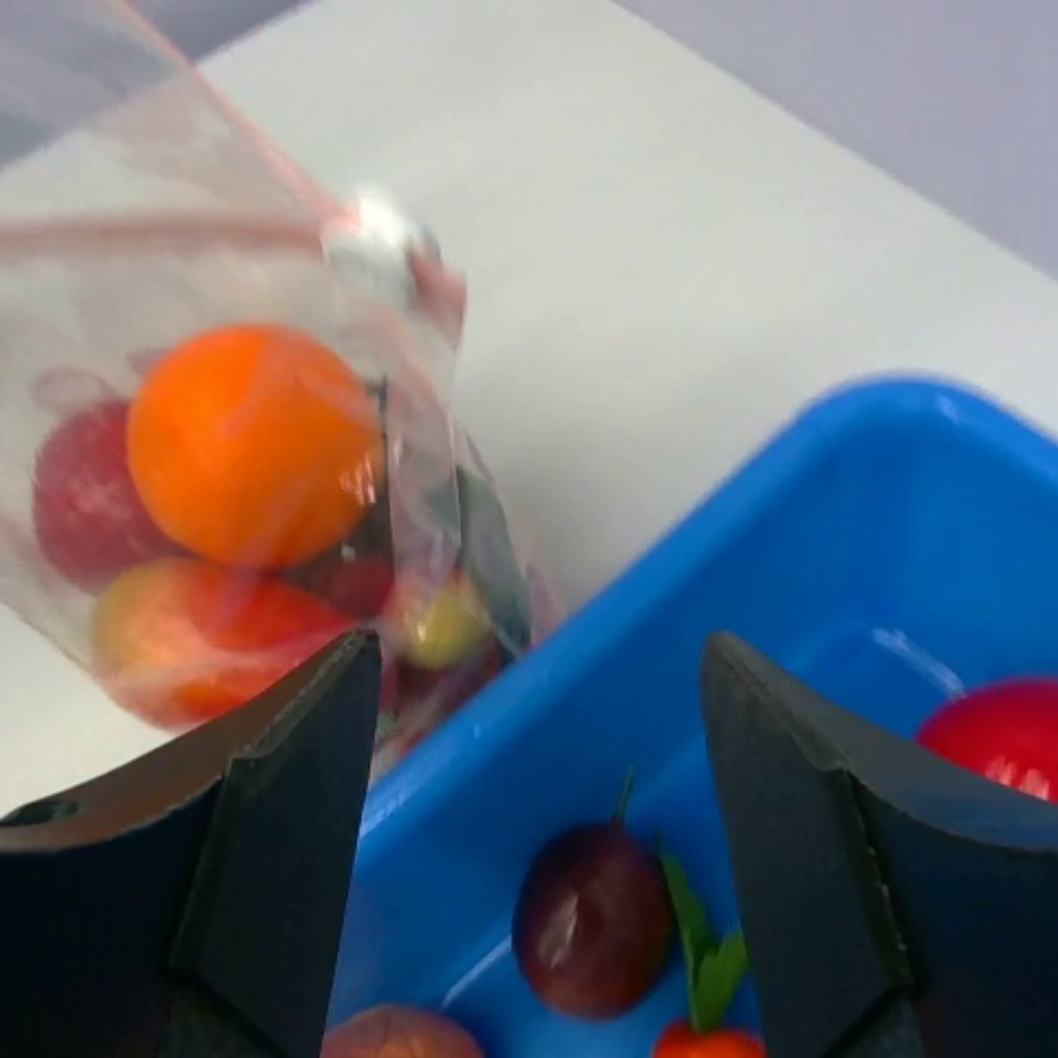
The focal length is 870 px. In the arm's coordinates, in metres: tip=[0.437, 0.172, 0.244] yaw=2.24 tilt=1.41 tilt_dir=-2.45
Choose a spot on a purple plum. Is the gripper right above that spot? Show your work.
Purple plum: at (594, 915)
Where the gripper would land: (613, 852)
Gap right in the image ~ -0.008 m
Gap up in the image ~ -0.021 m
Image right, in the arm's axes = (cos(yaw), sin(yaw)) = (cos(2.24), sin(2.24)) = (-0.620, 0.784)
Image up, in the arm's axes = (-sin(yaw), cos(yaw)) = (-0.784, -0.620)
Move = gap right * image right + gap up * image up = -0.008 * (-0.620, 0.784) + (-0.021) * (-0.784, -0.620) = (0.021, 0.007) m
New position = tip + move = (0.437, 0.172) + (0.021, 0.007) = (0.458, 0.179) m
Distance to move = sqrt(0.021**2 + 0.007**2) = 0.022 m
Lined up (within 0.02 m)? 0.022 >= 0.02, so no
